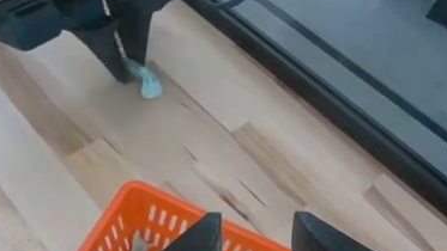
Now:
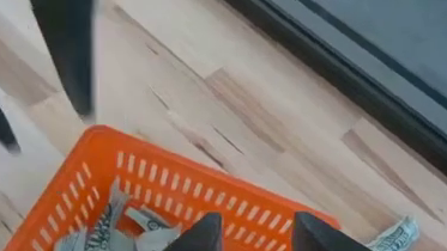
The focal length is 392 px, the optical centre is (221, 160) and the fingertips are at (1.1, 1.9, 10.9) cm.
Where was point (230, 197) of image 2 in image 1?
out of view
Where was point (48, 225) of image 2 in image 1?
out of view
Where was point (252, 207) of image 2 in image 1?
out of view
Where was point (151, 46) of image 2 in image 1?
[183, 100]
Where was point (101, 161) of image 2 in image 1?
[134, 215]
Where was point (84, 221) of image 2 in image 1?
out of view
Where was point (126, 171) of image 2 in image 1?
[157, 224]
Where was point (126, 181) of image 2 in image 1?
[156, 233]
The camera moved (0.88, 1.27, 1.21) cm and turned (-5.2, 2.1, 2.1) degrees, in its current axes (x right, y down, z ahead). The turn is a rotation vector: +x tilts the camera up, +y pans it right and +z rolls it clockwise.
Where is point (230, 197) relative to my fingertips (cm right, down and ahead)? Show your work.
In image 1: out of view, so can't triangulate
Depth by eye ≈ 22.5 cm
Right of the camera = (x − centre x) × depth / focal length = (230 − 221) × 22.5 / 392 = 0.5 cm
Down from the camera = (y − centre y) × depth / focal length = (197 − 160) × 22.5 / 392 = 2.1 cm
From the fingertips = (right, down, depth) − fingertips = (0.5, 2.1, 22.5) − (1.1, 1.9, 10.9) = (-0.6, 0.2, 11.6) cm
Between the fingers? no
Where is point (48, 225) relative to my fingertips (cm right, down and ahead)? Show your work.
In image 1: out of view, so can't triangulate
Depth by eye ≈ 19.7 cm
Right of the camera = (x − centre x) × depth / focal length = (48 − 221) × 19.7 / 392 = -8.7 cm
Down from the camera = (y − centre y) × depth / focal length = (225 − 160) × 19.7 / 392 = 3.3 cm
From the fingertips = (right, down, depth) − fingertips = (-8.7, 3.3, 19.7) − (1.1, 1.9, 10.9) = (-9.8, 1.4, 8.8) cm
Between the fingers? no
